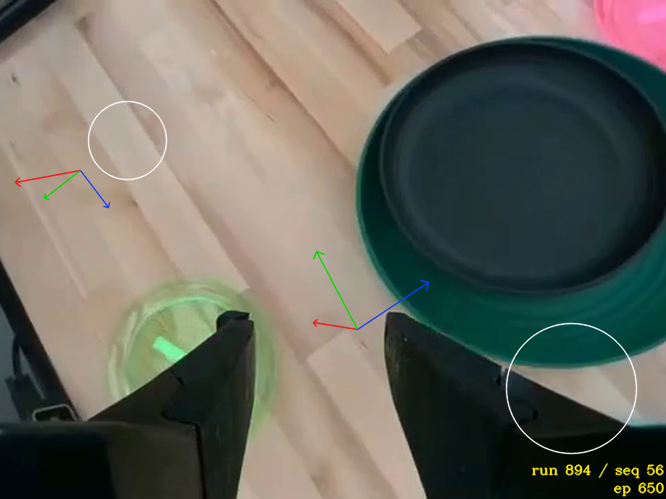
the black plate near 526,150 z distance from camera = 0.347 m
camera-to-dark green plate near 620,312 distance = 0.308 m
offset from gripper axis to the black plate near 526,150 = right by 0.174 m, then up by 0.008 m
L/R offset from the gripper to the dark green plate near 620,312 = right by 0.220 m
